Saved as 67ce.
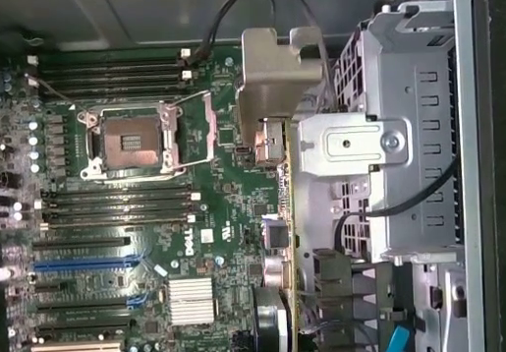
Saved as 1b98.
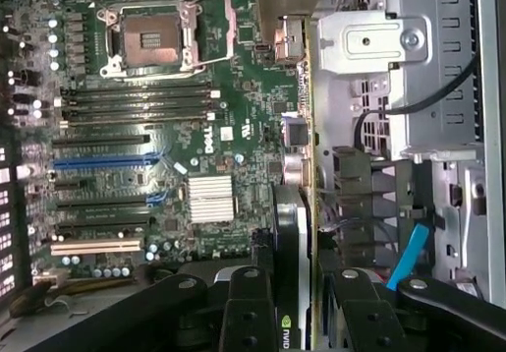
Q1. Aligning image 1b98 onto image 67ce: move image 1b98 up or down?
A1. down

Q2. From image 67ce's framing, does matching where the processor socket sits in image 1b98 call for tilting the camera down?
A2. yes

